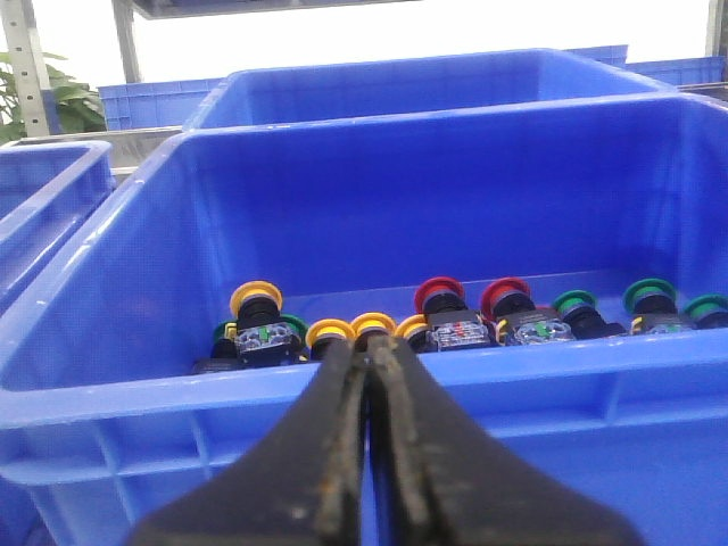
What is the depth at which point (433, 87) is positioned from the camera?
0.757 m

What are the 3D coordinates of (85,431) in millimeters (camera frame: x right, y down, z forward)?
(-86, 57, 174)

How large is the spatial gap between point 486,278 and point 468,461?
458 mm

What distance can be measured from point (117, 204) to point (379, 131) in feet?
0.697

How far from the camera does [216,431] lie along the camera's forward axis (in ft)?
0.592

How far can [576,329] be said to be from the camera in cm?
40.9

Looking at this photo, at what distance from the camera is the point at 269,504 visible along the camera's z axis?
59 millimetres

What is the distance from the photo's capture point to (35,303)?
22.4 centimetres

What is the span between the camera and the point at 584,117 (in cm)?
45.5

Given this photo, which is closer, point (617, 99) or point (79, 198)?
point (79, 198)

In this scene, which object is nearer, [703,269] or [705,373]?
[705,373]

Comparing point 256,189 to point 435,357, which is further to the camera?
point 256,189

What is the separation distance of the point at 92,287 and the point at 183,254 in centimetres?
14.3

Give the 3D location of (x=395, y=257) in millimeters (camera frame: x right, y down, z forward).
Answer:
(27, 9, 501)

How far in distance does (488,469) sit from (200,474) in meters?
0.145

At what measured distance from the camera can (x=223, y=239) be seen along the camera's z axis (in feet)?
1.571

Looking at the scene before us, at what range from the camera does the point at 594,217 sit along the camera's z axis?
1.625ft

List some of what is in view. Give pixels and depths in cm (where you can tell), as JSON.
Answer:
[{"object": "blue bin", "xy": [284, 393], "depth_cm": 16.9}, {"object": "green plant", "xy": [77, 110]}]
